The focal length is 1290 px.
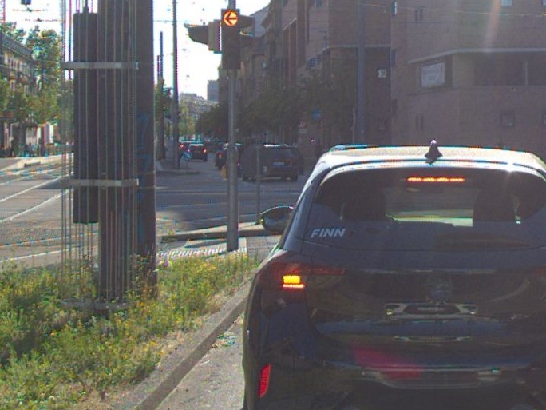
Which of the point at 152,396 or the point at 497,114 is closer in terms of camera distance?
the point at 152,396

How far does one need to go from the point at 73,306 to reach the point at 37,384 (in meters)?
3.33

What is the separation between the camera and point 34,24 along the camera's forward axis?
39.8 metres

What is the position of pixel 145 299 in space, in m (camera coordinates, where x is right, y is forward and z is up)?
(-1.01, 10.69, -0.72)

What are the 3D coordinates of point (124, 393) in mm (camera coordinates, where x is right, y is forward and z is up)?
(-827, 7558, -1011)

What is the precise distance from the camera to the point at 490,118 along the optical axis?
73.6 meters

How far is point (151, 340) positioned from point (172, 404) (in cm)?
193

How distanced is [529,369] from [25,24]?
3615 cm

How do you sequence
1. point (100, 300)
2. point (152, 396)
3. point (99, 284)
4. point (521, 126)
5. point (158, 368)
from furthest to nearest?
point (521, 126) > point (99, 284) > point (100, 300) > point (158, 368) > point (152, 396)

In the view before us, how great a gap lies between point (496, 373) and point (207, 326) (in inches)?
196

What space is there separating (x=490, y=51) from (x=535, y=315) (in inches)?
2741

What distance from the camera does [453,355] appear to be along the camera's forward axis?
5.21 metres

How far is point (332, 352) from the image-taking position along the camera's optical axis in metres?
5.22

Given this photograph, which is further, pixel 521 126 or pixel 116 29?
pixel 521 126

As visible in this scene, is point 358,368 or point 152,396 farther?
point 152,396

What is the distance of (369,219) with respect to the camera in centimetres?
557

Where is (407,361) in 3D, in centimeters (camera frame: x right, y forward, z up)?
(53, 511, -59)

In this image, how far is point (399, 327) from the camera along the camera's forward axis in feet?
17.2

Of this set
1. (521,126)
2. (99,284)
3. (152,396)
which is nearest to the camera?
(152,396)

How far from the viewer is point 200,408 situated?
24.8 ft

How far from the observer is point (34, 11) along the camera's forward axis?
40.6 meters

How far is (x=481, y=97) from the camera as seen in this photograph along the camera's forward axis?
7361cm

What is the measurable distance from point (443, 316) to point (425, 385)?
0.27 metres
